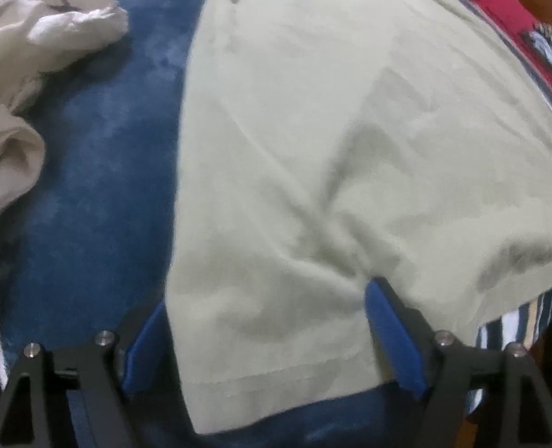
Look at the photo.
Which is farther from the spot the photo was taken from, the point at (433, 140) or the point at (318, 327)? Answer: the point at (433, 140)
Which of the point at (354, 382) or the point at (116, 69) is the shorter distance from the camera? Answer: the point at (354, 382)
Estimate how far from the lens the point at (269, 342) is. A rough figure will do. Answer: about 94 millimetres
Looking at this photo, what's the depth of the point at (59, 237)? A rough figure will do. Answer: about 90 millimetres
